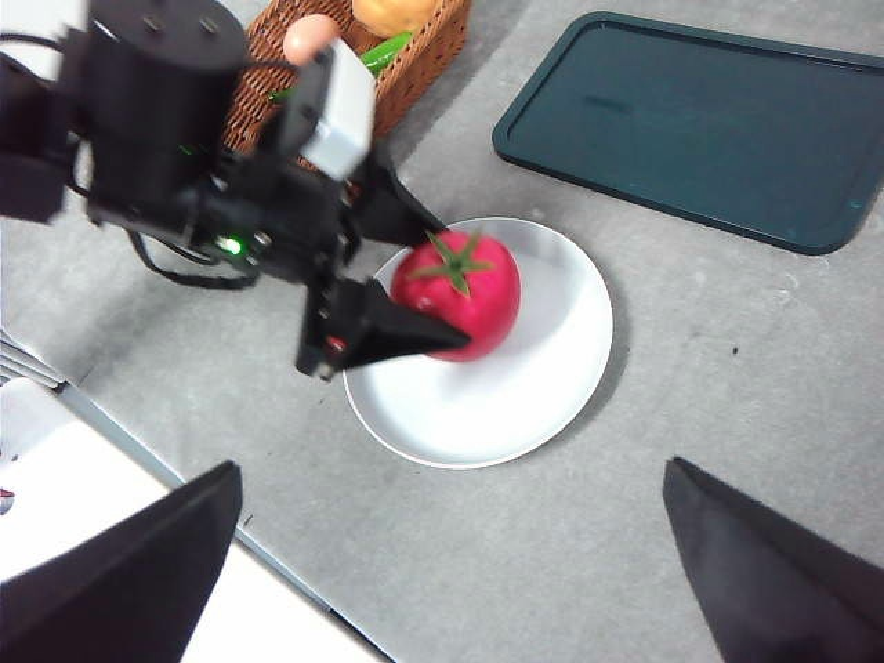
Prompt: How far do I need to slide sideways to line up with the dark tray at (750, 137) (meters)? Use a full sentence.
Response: Seen from the wrist camera, the dark tray at (750, 137) is offset from the fingertips by 0.205 m to the right.

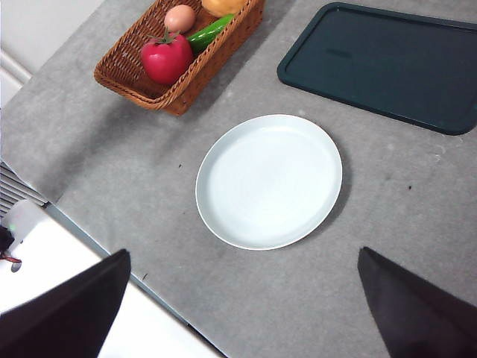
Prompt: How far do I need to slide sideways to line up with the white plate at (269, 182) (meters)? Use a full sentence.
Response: Seen from the wrist camera, the white plate at (269, 182) is offset from the fingertips by 0.031 m to the right.

